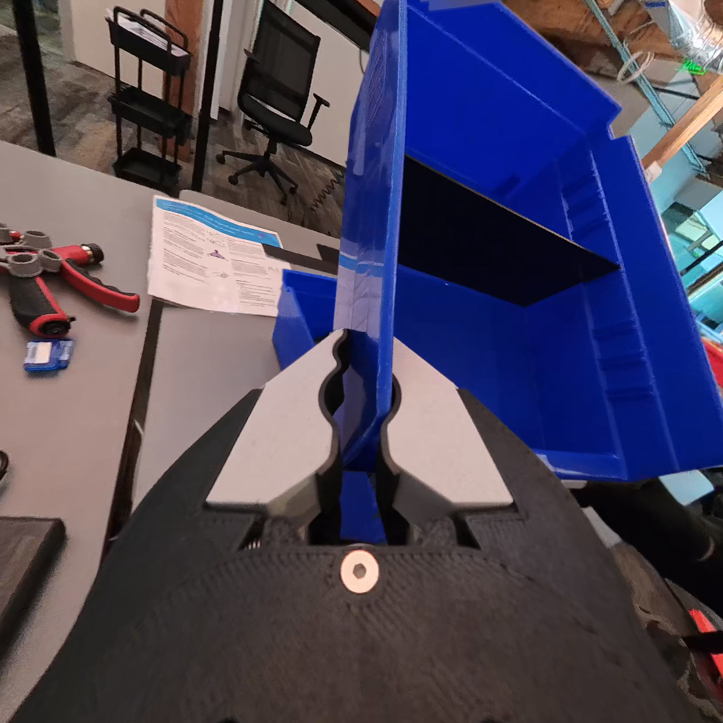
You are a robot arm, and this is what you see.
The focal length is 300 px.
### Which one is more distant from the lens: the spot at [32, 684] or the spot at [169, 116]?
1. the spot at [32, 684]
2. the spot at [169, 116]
2. the spot at [169, 116]

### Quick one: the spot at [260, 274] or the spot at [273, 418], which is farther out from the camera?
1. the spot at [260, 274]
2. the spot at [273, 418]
1. the spot at [260, 274]

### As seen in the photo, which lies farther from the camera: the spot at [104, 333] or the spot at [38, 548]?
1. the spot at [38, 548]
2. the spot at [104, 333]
2. the spot at [104, 333]

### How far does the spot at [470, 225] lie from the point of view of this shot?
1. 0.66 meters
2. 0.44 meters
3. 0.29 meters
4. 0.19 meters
4. 0.19 meters

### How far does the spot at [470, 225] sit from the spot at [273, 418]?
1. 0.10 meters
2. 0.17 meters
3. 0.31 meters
2. 0.17 meters

